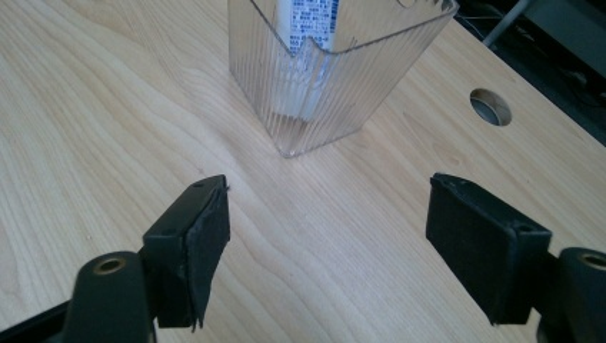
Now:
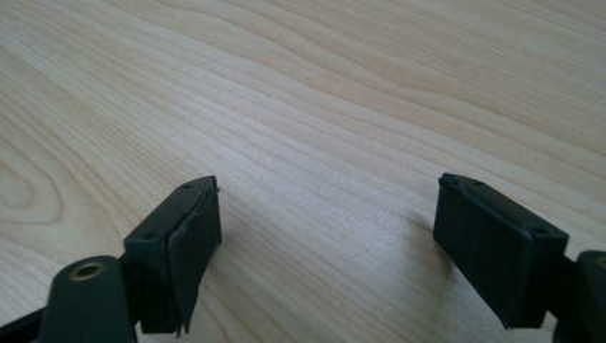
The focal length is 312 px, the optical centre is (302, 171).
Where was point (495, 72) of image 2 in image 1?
out of view
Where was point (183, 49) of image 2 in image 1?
[258, 326]
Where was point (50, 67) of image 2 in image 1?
hidden
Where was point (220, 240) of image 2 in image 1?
on the gripper
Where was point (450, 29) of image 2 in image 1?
out of view
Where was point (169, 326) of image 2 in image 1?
on the gripper
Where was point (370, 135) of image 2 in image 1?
out of view
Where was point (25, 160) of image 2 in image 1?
out of view
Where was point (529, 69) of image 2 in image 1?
out of view
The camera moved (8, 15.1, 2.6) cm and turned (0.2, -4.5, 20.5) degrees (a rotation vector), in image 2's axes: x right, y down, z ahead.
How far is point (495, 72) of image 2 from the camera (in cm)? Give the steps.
Match in image 1: out of view, so can't triangulate
Estimated depth ≈ 14.4 cm
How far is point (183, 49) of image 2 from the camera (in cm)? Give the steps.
Match in image 1: (258, 326)
Lens distortion: small
Corrected for the turn = (258, 326) rotated by (-0.2, 4.5, -20.5) degrees = (339, 328)
Shift in y = 328 - 49 = 279 px
Pixels from centre = 328 - 171 = 157 px
Depth = (focal length * move down - pixels from centre * move ahead) / shift = (312 * 15.1 - 157 * 2.6) / 279 = (4711.2 - 408.2) / 279 = 4303 / 279 = 15.4 cm
